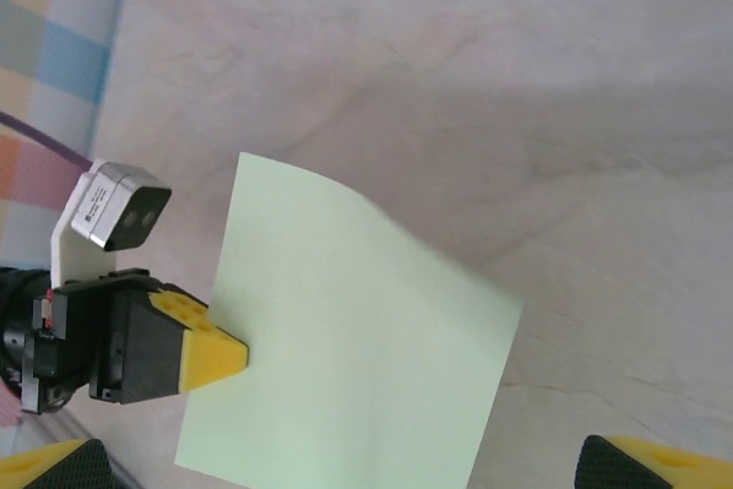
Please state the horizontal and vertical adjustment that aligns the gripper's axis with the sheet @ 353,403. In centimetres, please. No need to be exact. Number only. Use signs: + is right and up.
(1, -9)
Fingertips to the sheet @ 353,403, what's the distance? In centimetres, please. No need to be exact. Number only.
15
